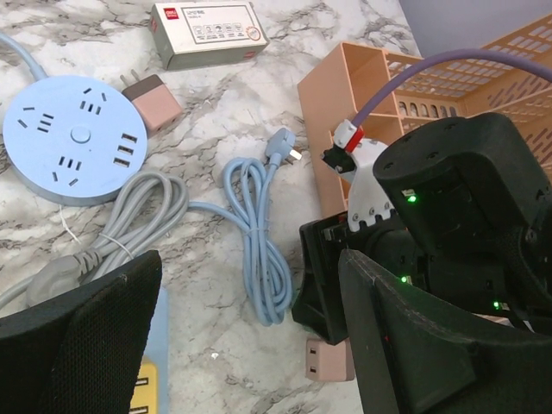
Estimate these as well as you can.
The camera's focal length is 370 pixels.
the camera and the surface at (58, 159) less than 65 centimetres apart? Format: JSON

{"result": true}

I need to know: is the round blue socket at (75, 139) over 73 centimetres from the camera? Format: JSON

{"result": false}

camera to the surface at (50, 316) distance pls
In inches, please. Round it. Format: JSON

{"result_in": 3}

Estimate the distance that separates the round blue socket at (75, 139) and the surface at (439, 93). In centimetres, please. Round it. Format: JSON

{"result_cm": 50}

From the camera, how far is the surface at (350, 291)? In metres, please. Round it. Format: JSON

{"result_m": 0.13}

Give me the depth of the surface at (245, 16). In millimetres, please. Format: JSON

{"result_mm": 413}

